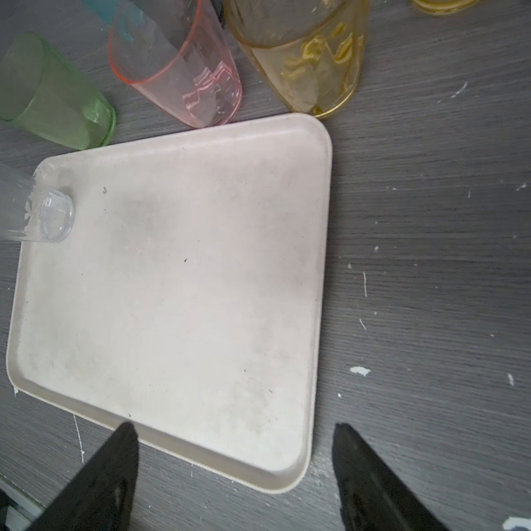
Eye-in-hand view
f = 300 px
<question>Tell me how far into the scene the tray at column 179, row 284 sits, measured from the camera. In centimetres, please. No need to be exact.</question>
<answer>Around 28 centimetres</answer>
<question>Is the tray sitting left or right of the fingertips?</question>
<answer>Left</answer>
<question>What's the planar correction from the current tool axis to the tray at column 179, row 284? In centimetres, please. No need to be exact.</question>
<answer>Left: 6 centimetres; down: 5 centimetres</answer>
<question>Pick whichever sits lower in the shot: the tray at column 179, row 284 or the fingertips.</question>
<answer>The fingertips</answer>
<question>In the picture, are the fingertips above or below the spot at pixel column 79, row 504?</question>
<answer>Above</answer>
